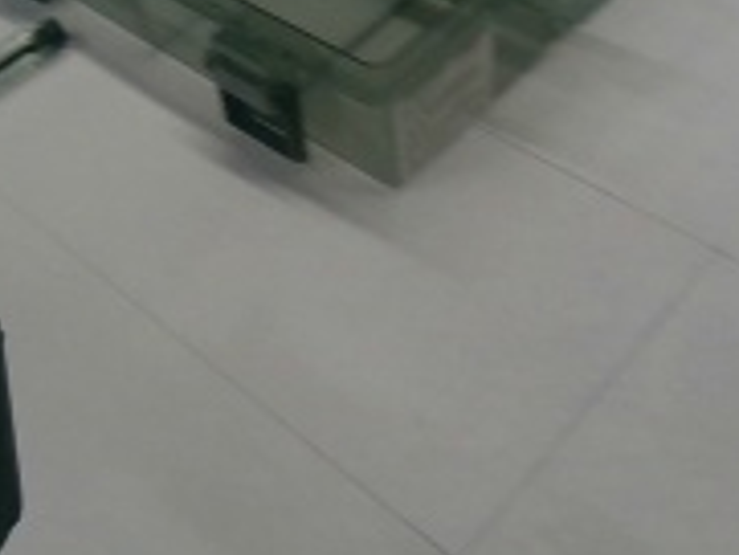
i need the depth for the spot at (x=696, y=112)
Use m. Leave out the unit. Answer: 0.226
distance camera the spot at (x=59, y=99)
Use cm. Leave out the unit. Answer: 25.8
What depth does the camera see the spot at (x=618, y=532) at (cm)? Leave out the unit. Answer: 16.8
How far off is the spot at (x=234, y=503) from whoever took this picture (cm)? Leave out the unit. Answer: 17.9
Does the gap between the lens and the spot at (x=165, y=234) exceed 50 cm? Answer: nope
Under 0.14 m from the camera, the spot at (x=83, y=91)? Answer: nope
